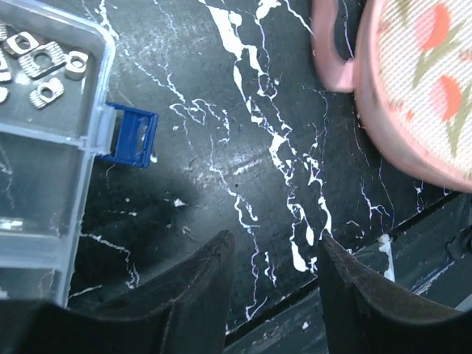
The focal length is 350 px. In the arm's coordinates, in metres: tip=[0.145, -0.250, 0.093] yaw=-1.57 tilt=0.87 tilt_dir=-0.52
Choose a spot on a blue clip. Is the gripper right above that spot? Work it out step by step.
Blue clip: pixel (139, 120)
Spot straight below the gripper: (210, 209)
Gap right in the image: about -0.044 m
Gap up in the image: about 0.051 m
Image right, in the arm's axes = (cos(yaw), sin(yaw)) = (cos(-1.57), sin(-1.57)) = (0.001, -1.000)
Image up, in the arm's axes = (-sin(yaw), cos(yaw)) = (1.000, 0.001)
Move = gap right * image right + gap up * image up = -0.044 * (0.001, -1.000) + 0.051 * (1.000, 0.001) = (0.051, 0.044) m
Goal = tip + move = (0.145, -0.250) + (0.051, 0.044) = (0.196, -0.206) m
Distance to move = sqrt(0.051^2 + 0.044^2) = 0.067 m
Lined up (within 0.02 m)? 0.067 >= 0.02, so no
